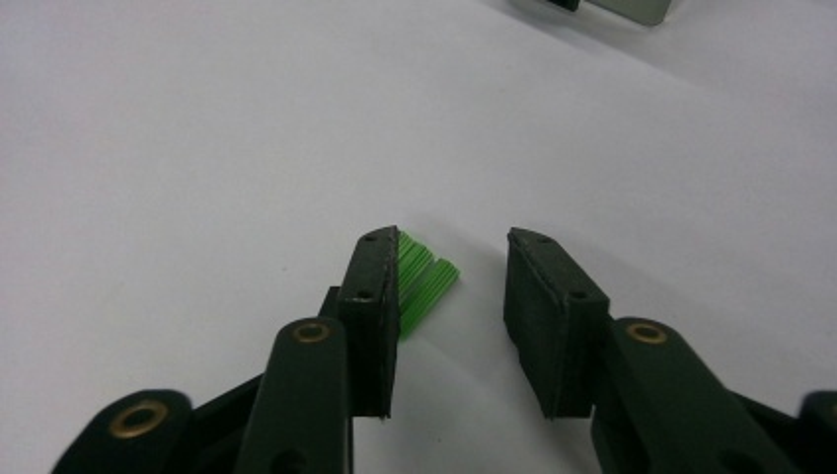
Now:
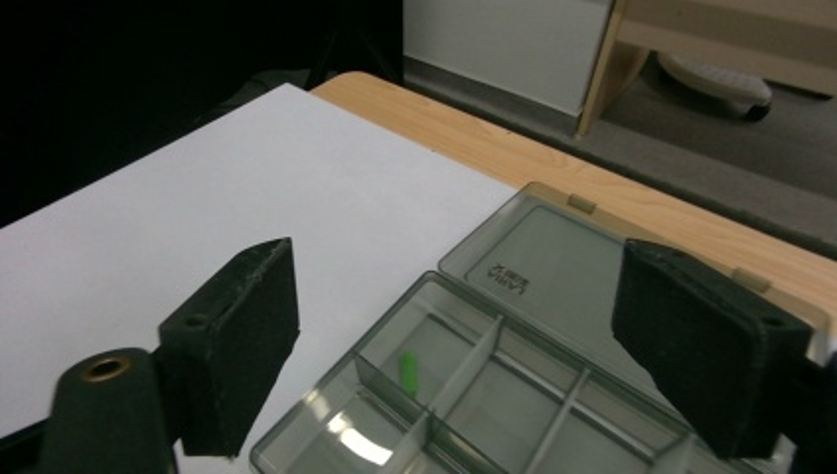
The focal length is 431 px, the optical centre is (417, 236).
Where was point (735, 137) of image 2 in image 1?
out of view
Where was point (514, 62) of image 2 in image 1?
out of view
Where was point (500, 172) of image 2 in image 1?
out of view
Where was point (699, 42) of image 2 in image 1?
out of view
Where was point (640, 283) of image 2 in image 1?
on the gripper
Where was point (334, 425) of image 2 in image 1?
out of view
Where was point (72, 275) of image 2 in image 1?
out of view
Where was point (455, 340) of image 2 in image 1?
out of view
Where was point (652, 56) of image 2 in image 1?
out of view
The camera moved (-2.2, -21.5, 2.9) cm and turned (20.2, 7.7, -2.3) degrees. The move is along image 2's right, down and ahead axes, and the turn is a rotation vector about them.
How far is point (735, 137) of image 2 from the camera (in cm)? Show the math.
Match in image 1: out of view, so can't triangulate
Depth ≈ 141.5 cm
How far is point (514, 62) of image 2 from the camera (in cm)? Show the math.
Match in image 1: out of view, so can't triangulate
Depth ≈ 140.5 cm
